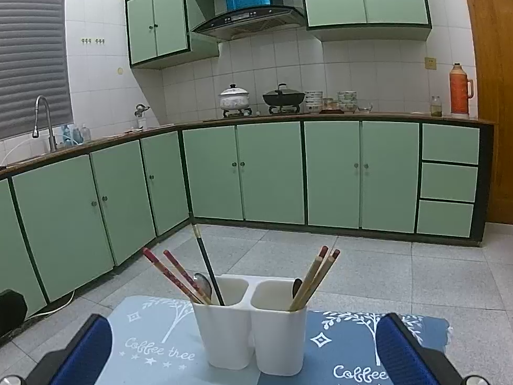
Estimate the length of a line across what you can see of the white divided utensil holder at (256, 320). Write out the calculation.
Physical size ≈ 14.1 cm
Edges: (196, 322), (305, 328)
Apparent size = √((305 − 196)² + (328 − 322)²) = 109 px
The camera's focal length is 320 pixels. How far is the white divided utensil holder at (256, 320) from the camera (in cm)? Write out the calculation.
Depth = focal length × physical size / apparent size = 320 × 14.1 / 109 = 41.4 cm
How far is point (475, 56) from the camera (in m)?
1.610
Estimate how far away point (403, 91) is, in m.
1.975
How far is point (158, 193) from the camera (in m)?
2.169
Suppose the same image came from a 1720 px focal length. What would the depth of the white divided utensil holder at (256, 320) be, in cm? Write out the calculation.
Depth = focal length × physical size / apparent size = 1720 × 14.1 / 109 = 222.5 cm
